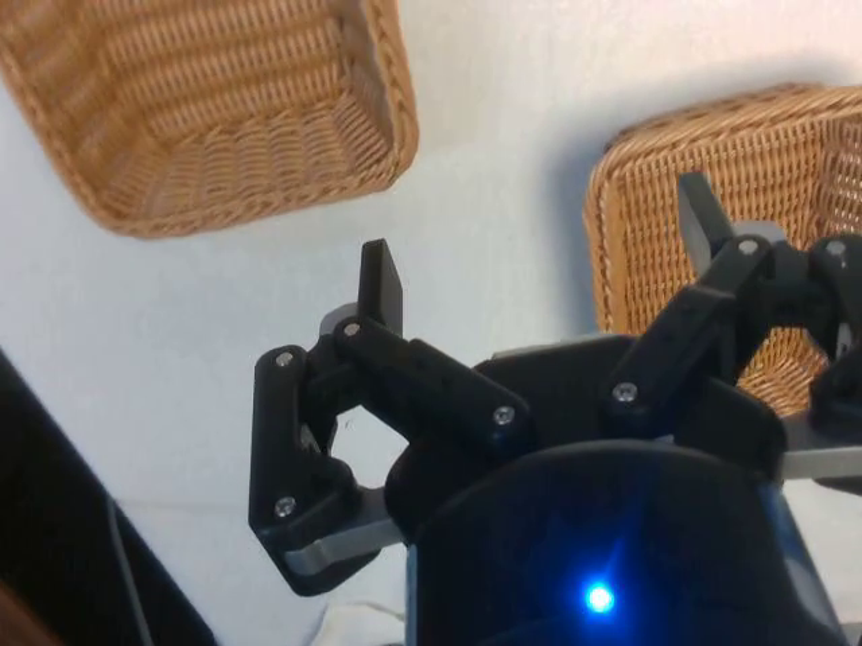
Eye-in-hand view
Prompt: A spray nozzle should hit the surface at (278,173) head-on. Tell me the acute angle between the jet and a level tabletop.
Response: Approx. 16 degrees

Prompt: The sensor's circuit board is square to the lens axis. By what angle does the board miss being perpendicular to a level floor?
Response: Approx. 49 degrees

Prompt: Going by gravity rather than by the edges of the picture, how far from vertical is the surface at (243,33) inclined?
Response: Approx. 87 degrees

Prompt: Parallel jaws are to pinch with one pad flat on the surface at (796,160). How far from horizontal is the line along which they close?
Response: Approx. 87 degrees

